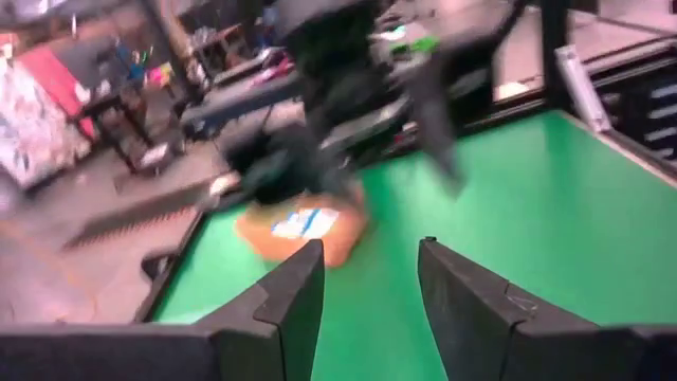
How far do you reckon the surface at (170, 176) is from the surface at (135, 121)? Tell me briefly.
About 3.6 feet.
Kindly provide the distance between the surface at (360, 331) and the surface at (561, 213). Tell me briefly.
I get 0.9 feet.
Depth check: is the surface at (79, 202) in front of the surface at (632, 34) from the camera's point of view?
no
